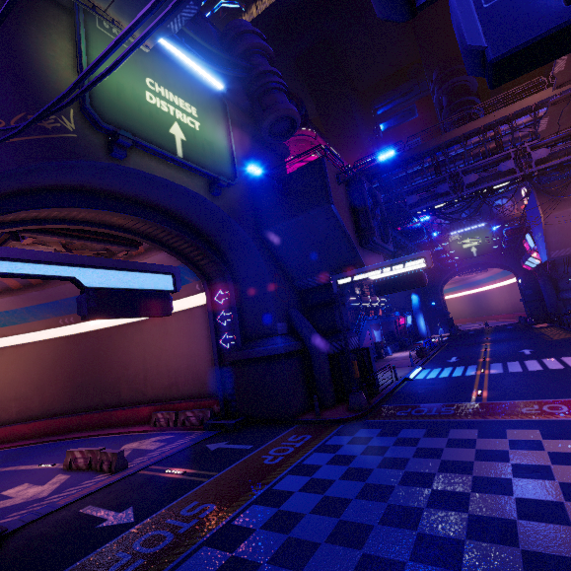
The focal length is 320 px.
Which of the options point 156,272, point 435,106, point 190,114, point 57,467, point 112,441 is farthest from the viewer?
point 435,106

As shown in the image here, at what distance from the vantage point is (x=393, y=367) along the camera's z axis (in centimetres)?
2248

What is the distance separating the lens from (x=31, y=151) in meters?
9.88

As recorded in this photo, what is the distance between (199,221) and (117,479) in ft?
40.9

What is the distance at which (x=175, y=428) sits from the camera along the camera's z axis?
2002 cm

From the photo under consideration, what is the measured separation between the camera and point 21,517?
11011 millimetres

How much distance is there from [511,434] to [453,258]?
48475 millimetres

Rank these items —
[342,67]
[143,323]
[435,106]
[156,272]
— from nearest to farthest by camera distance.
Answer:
1. [156,272]
2. [143,323]
3. [435,106]
4. [342,67]

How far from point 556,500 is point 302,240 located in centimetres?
1459

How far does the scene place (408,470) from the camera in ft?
30.7

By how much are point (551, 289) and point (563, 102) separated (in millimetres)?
46897

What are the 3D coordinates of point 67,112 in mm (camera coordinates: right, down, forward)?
(-7530, -5979, 11084)

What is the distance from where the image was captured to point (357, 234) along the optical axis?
18.3m

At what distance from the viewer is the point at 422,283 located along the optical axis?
15088 millimetres

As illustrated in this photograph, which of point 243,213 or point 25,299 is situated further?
point 25,299

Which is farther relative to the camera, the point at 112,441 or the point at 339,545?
the point at 112,441

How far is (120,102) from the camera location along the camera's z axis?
40.1ft

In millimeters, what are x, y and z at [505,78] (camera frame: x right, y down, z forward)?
(1339, -1261, 1873)

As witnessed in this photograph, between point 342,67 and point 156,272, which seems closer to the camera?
point 156,272

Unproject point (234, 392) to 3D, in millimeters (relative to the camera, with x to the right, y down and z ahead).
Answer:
(-3161, 6659, 19728)

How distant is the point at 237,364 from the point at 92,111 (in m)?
14.0

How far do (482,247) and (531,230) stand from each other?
22.6 m

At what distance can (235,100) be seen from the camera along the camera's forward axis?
1975 centimetres
